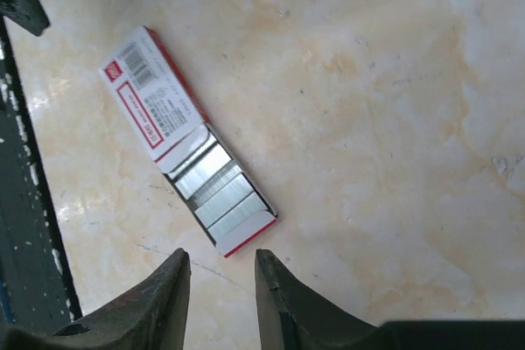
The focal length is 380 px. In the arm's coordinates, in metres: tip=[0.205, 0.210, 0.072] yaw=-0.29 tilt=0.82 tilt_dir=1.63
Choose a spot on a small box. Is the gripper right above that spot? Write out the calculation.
Small box: pixel (234, 214)
Where the gripper would land: (262, 232)
Gap right in the picture ≈ -0.016 m
Gap up in the picture ≈ 0.008 m
Picture right, in the arm's axes = (cos(yaw), sin(yaw)) = (cos(-0.29), sin(-0.29)) = (0.958, -0.286)
Picture up, in the arm's axes = (-sin(yaw), cos(yaw)) = (0.286, 0.958)
Move = gap right × picture right + gap up × picture up = -0.016 × (0.958, -0.286) + 0.008 × (0.286, 0.958) = (-0.013, 0.012) m
Goal = tip + move = (0.205, 0.210) + (-0.013, 0.012) = (0.192, 0.222) m
Length of the move = √((-0.013)² + 0.012²) = 0.018 m
Lined up (within 0.02 m)? 0.018 < 0.02, so yes
